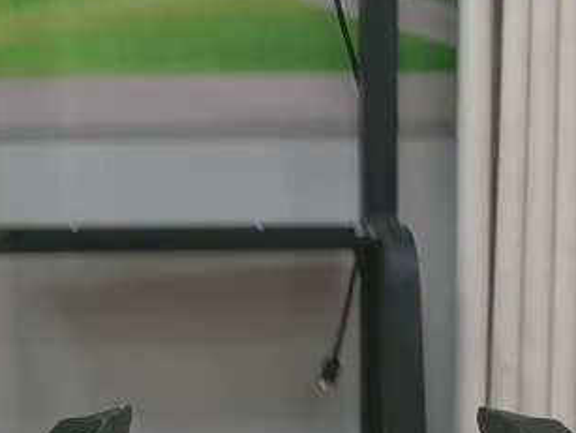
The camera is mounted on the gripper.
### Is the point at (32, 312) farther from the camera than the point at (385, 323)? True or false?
true

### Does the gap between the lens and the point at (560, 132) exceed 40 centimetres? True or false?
true

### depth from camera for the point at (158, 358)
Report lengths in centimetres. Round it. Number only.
99

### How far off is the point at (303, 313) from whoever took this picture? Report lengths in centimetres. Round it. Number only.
99

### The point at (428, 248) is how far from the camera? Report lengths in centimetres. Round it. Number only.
98

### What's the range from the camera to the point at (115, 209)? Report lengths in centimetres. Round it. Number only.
98

